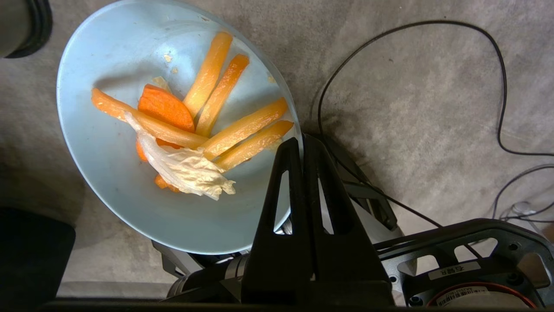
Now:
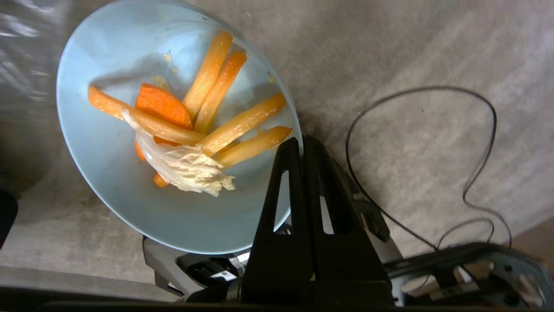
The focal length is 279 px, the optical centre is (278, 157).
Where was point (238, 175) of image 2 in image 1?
moved
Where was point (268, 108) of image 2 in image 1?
moved
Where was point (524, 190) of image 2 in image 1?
out of view
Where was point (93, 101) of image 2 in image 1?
moved
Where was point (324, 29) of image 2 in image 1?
[238, 11]
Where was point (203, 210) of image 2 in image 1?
moved
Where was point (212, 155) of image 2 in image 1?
moved
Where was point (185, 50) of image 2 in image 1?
moved
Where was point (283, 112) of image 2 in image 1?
moved
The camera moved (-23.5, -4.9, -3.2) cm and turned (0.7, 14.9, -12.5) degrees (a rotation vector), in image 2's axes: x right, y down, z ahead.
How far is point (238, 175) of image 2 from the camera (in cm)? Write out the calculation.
Same point in image 1: it moved, so can't triangulate
Estimated depth ≈ 16.2 cm
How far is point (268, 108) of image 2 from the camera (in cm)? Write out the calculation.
Same point in image 1: it moved, so can't triangulate
Estimated depth ≈ 13.2 cm
